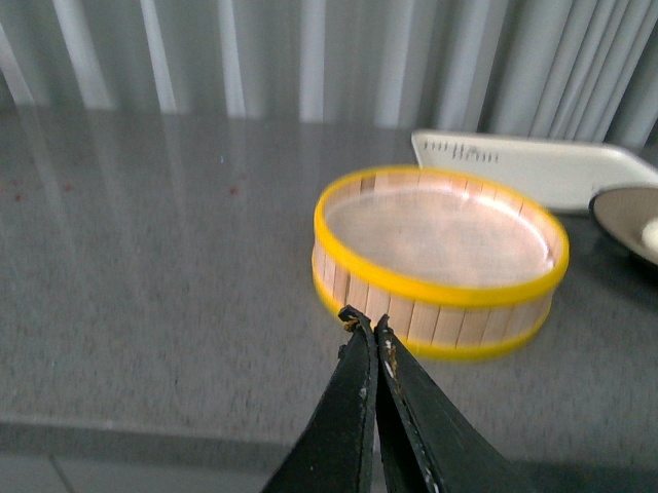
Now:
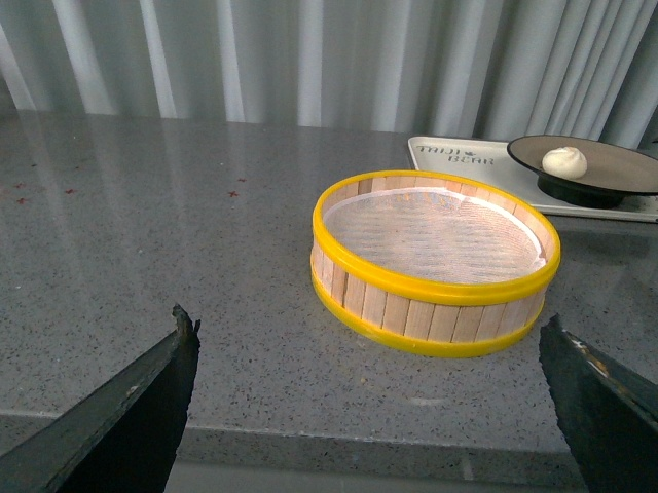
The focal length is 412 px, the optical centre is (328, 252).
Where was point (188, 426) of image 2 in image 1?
[185, 435]
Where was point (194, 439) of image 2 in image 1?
[192, 447]
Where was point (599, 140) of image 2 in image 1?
[606, 137]
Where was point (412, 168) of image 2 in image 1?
[416, 165]
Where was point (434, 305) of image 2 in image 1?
[439, 308]
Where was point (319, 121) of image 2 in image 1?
[321, 117]
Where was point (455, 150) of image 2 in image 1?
[460, 146]
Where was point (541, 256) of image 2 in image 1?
[548, 257]
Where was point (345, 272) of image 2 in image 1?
[348, 273]
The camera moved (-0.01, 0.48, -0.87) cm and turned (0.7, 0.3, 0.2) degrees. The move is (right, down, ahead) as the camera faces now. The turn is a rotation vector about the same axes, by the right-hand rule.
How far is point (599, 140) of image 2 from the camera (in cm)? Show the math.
Same point in image 1: (606, 137)
Lens distortion: small
With the camera's turn undone = (606, 137) rotated by (-0.7, -0.3, -0.2) degrees = (602, 142)
Parallax in x = 602 - 599 = 3 px, too small to triangulate
Depth by eye: about 82.0 cm
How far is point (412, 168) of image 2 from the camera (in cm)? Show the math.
Same point in image 1: (416, 165)
Lens distortion: small
With the camera's turn undone = (416, 165) rotated by (-0.7, -0.3, -0.2) degrees = (413, 170)
Parallax in y = 170 - 168 = 2 px, too small to triangulate
Depth by eye: about 66.4 cm
